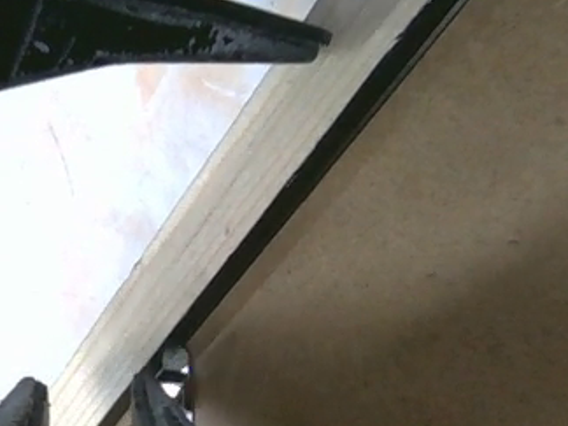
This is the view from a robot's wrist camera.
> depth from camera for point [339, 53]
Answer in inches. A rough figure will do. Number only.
5
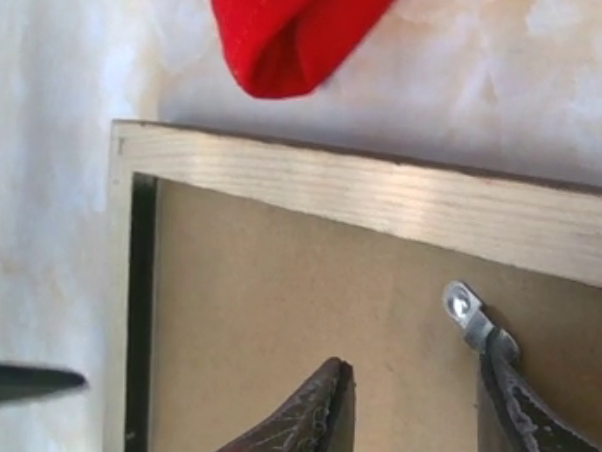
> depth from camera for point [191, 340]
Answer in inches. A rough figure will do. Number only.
9
